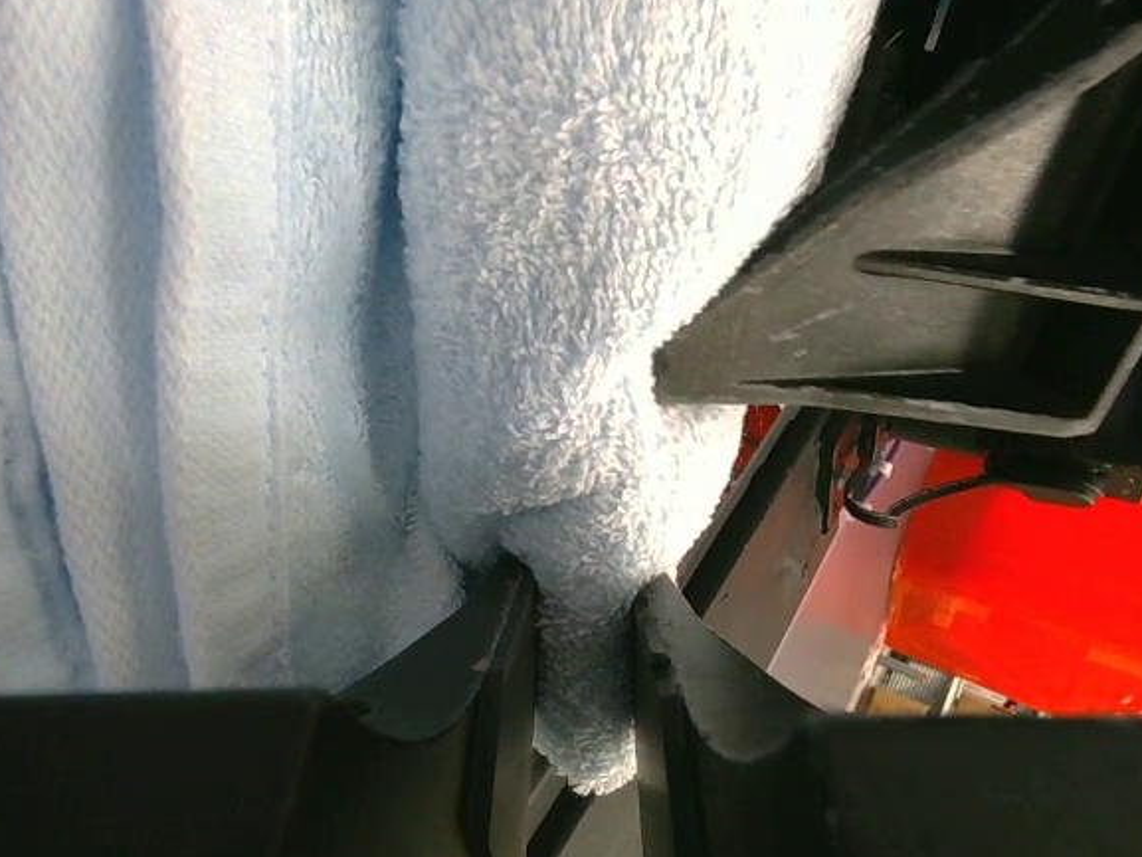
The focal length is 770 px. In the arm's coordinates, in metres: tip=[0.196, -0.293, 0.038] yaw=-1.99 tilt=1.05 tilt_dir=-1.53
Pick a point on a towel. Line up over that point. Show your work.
Towel: at (329, 266)
Where the gripper would land: (474, 531)
Offset right in the image ≈ -0.031 m
Offset up in the image ≈ 0.062 m
Image right, in the arm's axes = (cos(yaw), sin(yaw)) = (cos(-1.99), sin(-1.99)) = (-0.407, -0.913)
Image up, in the arm's axes = (-sin(yaw), cos(yaw)) = (0.913, -0.407)
Move = offset right · image right + offset up · image up = -0.031 · (-0.407, -0.913) + 0.062 · (0.913, -0.407) = (0.069, 0.003) m
New position = tip + move = (0.196, -0.293) + (0.069, 0.003) = (0.265, -0.290) m
Length of the move = √(0.069² + 0.003²) = 0.069 m
Lined up before the move (within 0.02 m)? 0.069 ≥ 0.02, so no
